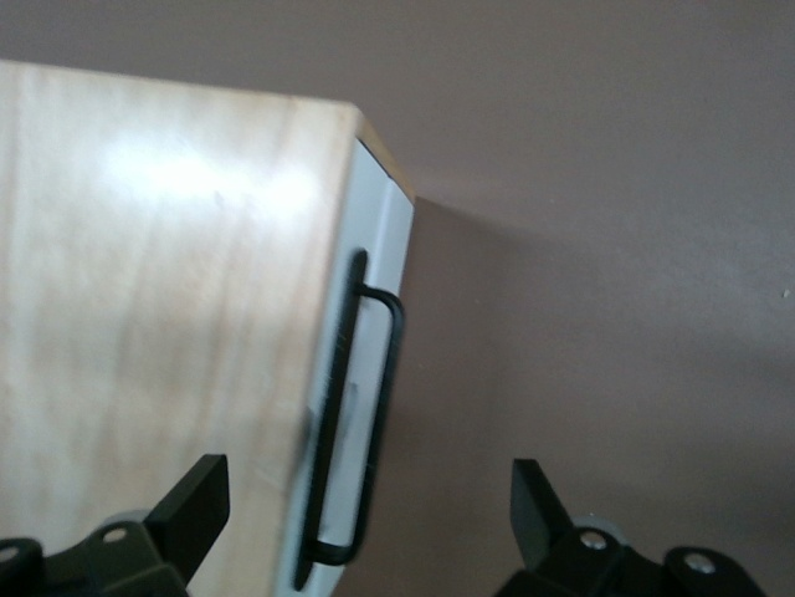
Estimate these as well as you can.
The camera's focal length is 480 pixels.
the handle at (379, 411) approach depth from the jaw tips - 4.4 in.
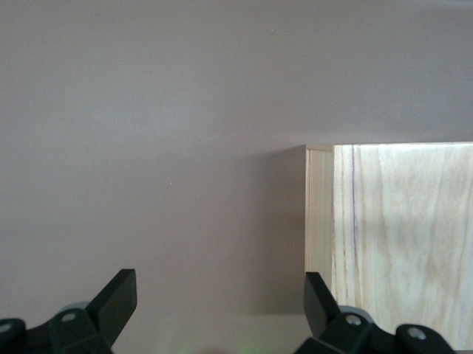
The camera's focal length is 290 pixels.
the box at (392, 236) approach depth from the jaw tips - 11.1 in.
